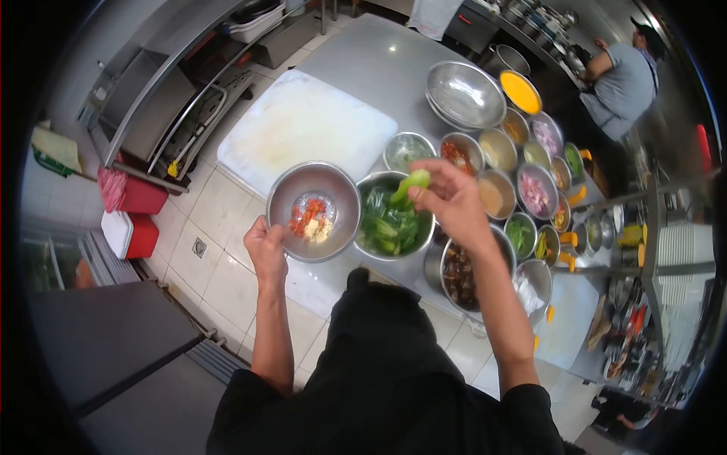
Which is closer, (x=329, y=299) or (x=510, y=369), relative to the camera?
(x=510, y=369)

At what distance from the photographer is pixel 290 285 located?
127.6 centimetres

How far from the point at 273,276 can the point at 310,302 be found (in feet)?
3.644

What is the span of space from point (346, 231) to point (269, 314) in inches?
7.51

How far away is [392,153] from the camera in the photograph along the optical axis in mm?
481

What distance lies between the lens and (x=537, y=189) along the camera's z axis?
521 mm

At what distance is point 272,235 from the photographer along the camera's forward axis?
0.307 metres

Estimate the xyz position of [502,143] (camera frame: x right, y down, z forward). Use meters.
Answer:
(0.360, -0.235, 0.563)

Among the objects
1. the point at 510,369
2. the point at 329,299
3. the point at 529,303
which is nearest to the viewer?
the point at 510,369

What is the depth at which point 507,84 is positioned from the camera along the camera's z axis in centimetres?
51.8

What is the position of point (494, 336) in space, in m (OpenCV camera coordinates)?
(0.178, 0.167, 0.290)

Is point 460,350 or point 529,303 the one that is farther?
point 460,350

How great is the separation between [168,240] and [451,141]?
5.759 feet

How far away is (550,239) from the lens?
21.57 inches

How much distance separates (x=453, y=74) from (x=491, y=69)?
927 mm

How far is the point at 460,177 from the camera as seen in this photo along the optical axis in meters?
0.268

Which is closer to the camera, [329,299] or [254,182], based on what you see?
[254,182]

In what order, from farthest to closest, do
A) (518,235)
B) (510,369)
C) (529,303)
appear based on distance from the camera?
1. (518,235)
2. (529,303)
3. (510,369)

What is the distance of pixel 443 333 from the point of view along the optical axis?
1327 millimetres

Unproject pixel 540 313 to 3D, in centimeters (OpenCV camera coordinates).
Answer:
(44.5, 23.6, 48.2)

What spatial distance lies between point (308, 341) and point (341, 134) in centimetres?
145.2

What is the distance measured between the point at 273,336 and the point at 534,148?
2.711 ft

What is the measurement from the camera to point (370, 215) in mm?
518
